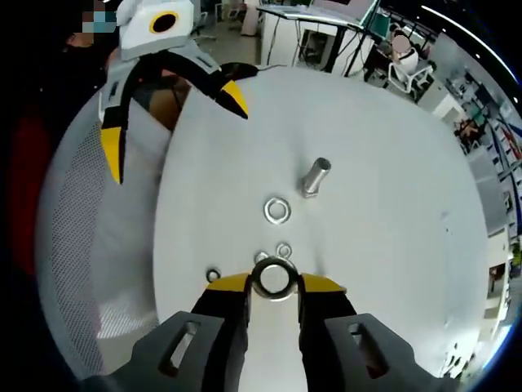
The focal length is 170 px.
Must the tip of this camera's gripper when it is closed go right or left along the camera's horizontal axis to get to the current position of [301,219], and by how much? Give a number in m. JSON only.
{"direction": "right", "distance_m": 0.040}

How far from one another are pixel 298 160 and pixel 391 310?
29.0 centimetres

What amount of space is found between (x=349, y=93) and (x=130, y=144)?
0.492m

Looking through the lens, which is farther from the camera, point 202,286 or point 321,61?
point 321,61

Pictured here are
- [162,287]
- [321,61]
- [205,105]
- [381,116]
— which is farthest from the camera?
[321,61]

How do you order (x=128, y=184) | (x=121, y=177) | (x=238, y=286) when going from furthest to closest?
(x=128, y=184) → (x=121, y=177) → (x=238, y=286)

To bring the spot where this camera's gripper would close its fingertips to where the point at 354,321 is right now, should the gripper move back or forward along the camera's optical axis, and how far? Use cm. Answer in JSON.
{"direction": "back", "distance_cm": 7.5}

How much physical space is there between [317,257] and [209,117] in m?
0.288

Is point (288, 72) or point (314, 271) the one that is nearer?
point (314, 271)

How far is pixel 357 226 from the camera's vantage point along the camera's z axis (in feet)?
0.741

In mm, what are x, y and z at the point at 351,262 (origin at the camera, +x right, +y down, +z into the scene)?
(115, 85, 207)

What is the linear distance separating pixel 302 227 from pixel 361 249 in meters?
0.096

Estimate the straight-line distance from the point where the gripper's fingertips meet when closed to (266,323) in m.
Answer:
0.100

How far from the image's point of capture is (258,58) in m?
1.779

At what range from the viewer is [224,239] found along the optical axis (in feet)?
0.676

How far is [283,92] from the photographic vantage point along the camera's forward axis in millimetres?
319

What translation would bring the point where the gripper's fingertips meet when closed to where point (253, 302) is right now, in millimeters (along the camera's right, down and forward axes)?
(-21, 61, 55)

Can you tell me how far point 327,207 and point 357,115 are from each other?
0.809 ft

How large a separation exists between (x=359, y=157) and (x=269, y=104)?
0.196m

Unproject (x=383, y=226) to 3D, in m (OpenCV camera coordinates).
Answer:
(0.184, 0.043, 0.229)

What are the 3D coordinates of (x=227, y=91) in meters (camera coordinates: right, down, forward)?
(-0.044, -0.119, 0.160)

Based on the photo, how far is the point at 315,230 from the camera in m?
0.219

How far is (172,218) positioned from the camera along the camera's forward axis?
20.9cm

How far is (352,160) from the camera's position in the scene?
0.267m

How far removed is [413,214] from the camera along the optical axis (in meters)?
0.243

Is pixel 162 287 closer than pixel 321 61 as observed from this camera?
Yes

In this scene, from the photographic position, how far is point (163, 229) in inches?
7.97
